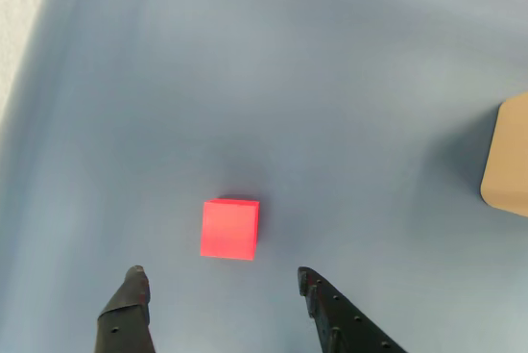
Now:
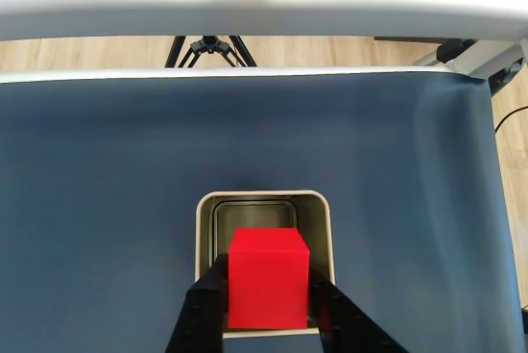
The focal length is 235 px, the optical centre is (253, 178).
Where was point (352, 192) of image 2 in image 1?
out of view
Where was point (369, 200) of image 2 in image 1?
out of view
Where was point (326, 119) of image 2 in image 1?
out of view
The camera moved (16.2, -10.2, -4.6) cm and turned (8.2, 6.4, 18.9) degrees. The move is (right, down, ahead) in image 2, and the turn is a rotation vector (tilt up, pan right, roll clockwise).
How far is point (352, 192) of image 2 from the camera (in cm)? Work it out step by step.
In image 1: out of view, so can't triangulate
Depth by eye ≈ 21.8 cm
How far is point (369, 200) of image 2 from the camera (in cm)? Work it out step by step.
In image 1: out of view, so can't triangulate
Depth by eye ≈ 21.9 cm
